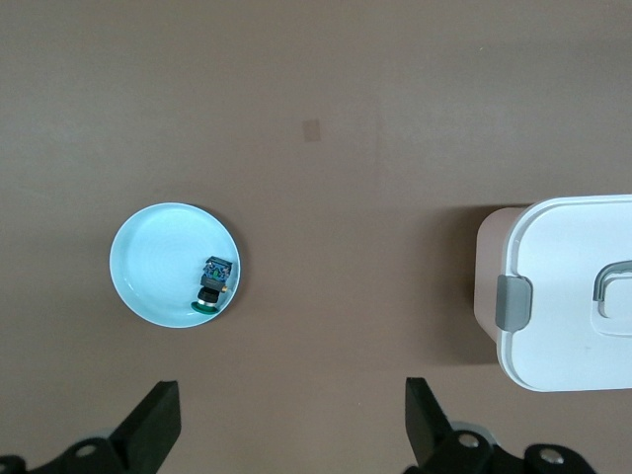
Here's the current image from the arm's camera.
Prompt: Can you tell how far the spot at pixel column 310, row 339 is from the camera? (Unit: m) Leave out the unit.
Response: 0.591

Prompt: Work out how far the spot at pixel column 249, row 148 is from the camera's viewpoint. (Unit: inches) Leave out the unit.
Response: 21.1

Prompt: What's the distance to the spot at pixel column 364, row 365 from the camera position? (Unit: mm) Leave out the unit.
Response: 602

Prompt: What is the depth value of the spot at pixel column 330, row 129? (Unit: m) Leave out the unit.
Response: 0.537

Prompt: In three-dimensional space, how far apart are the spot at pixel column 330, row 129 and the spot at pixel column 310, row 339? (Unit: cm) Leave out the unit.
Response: 31.4

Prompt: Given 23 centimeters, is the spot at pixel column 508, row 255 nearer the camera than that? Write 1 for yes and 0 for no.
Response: 0

